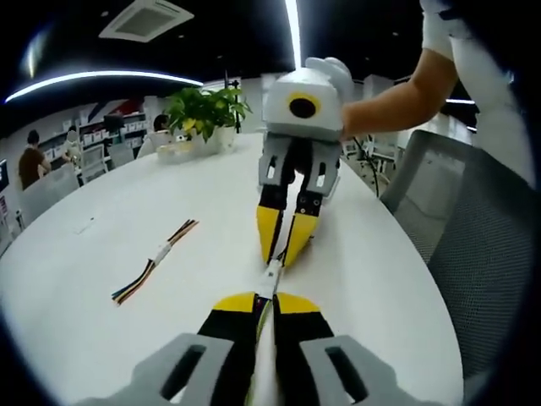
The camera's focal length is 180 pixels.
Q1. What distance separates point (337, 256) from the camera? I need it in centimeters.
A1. It's about 18.2 cm away.

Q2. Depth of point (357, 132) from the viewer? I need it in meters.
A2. 0.229 m or so.

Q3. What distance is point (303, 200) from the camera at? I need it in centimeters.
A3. That's 15.5 cm.

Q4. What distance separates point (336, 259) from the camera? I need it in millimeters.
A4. The camera is 179 mm from point (336, 259).

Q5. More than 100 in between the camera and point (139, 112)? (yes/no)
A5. Yes

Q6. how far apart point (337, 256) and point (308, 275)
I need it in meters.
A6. Best guess: 0.045 m.

